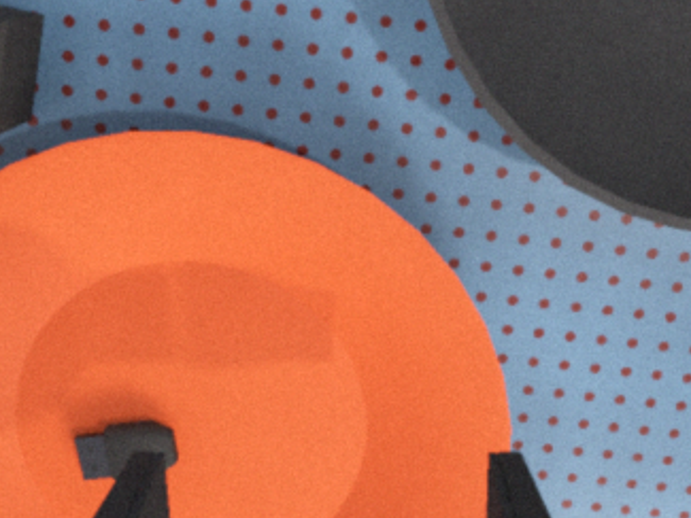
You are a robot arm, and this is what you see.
What distance separates the bowl seen at column 668, row 1 from the camera?
Answer:
~221 mm
What is the distance between the camera and the plug seen at column 118, row 444?
Answer:
~254 mm
How far away from the viewer does the plate seen at column 205, row 338 sit?
Answer:
~251 mm
Any idea how far the plug seen at column 118, row 444 is from the spot at column 103, row 228?
Answer:
~66 mm
Out of the spot at column 20, row 77 and the spot at column 209, row 432, which one is the farther away?
Answer:
the spot at column 209, row 432
